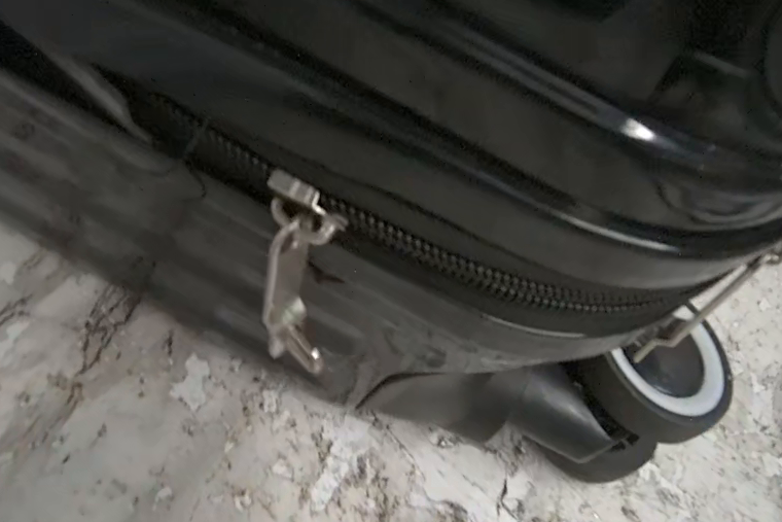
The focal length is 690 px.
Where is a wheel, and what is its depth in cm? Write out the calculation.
Location: (665, 397)
Opposite edges: (599, 410), (730, 371)
Size in the image = √((730 − 599)² + (410 − 371)²) = 137 px
Actual size ≈ 4.4 cm
Distance from the camera = focal length × actual size ÷ size in the image = 690 × 4.4 ÷ 137 = 22.2 cm
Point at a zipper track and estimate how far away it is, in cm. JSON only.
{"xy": [212, 148], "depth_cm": 12.1}
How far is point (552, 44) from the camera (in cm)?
8.3
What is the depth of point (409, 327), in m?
0.147
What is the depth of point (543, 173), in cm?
9.7
